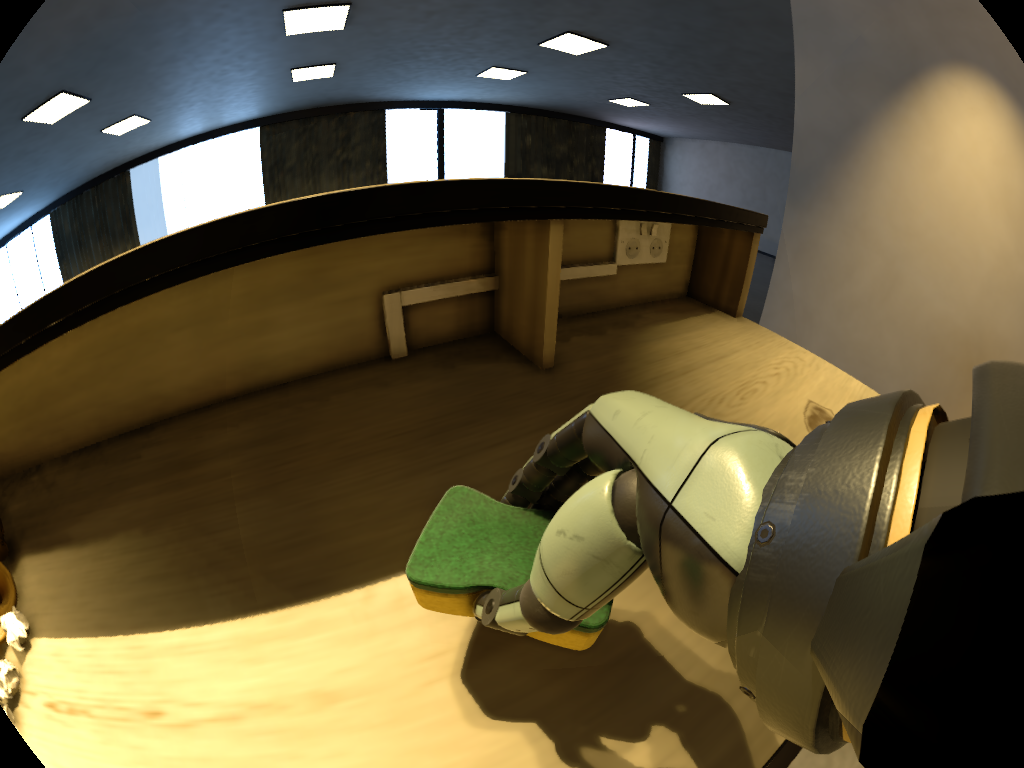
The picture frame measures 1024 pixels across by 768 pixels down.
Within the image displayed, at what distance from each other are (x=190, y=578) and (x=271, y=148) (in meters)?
7.96

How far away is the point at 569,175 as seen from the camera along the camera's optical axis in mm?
8329

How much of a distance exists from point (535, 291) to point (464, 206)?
15.2cm

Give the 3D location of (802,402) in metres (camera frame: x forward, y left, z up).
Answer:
(0.395, -0.405, -0.026)

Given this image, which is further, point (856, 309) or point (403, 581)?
point (856, 309)

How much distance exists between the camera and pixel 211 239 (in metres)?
0.19

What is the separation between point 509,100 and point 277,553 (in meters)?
8.58

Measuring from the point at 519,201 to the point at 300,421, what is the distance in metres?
0.32

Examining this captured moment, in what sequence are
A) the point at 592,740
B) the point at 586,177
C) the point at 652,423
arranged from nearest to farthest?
the point at 652,423, the point at 592,740, the point at 586,177

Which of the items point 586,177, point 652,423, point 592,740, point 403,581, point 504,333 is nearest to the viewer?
point 652,423

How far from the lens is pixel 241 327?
13.93 inches

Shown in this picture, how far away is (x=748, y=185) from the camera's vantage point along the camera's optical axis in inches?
284.23

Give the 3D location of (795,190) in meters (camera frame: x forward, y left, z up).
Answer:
(1.150, -1.307, 0.892)

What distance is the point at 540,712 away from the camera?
142 mm

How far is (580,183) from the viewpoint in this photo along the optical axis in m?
0.33

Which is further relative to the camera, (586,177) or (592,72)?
(586,177)

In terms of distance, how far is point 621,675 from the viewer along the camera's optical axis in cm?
15.8

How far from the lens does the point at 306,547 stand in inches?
8.88

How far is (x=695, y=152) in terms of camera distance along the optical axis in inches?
323.05

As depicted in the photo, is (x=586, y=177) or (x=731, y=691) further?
(x=586, y=177)

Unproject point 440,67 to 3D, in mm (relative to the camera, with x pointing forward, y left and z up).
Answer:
(3792, 1033, 4574)

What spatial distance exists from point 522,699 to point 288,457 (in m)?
0.29

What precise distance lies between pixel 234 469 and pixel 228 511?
0.186 feet
